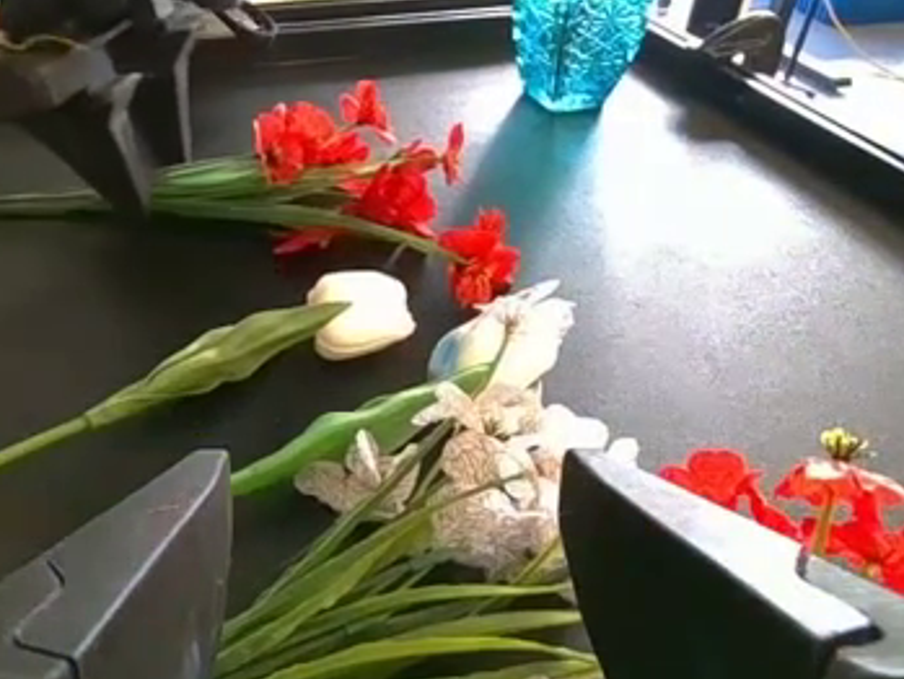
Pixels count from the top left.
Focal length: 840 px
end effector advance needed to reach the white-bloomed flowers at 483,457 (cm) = 9.9
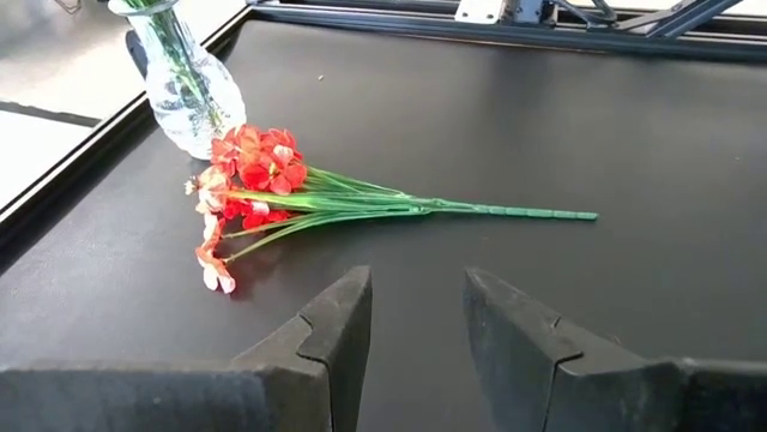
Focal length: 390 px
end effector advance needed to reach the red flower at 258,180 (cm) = 17.6
